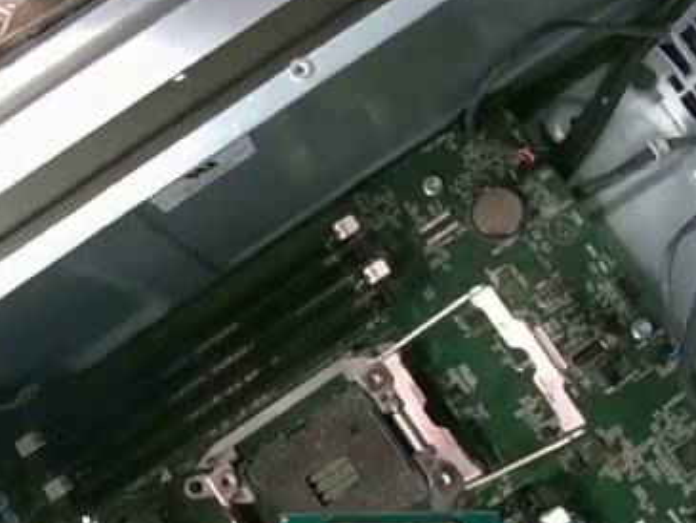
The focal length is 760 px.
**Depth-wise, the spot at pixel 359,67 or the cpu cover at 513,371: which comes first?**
The spot at pixel 359,67

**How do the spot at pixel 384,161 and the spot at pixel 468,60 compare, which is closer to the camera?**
The spot at pixel 468,60

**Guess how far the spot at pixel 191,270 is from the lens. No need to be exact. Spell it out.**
Twenty-seven centimetres

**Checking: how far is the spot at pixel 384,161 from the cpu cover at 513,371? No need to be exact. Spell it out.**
Ten centimetres

